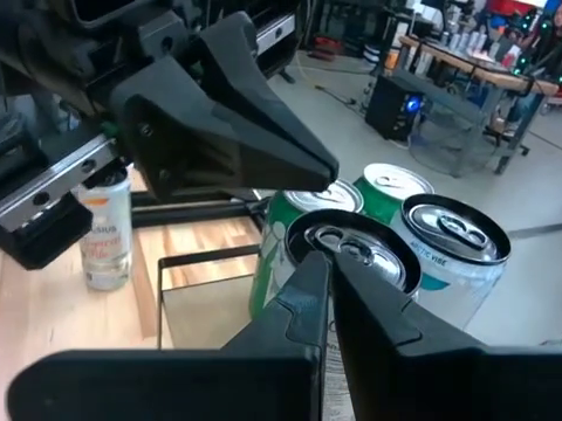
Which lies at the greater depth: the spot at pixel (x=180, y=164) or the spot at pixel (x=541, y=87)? spot at pixel (x=541, y=87)
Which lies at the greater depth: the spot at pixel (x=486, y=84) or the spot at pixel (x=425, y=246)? spot at pixel (x=486, y=84)
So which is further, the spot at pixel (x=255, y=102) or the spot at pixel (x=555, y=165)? spot at pixel (x=555, y=165)
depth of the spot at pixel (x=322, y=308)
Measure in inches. 2.8
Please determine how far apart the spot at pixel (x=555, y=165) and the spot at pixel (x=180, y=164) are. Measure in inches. 179.0
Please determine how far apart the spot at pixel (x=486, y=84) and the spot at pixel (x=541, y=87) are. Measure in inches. 15.5
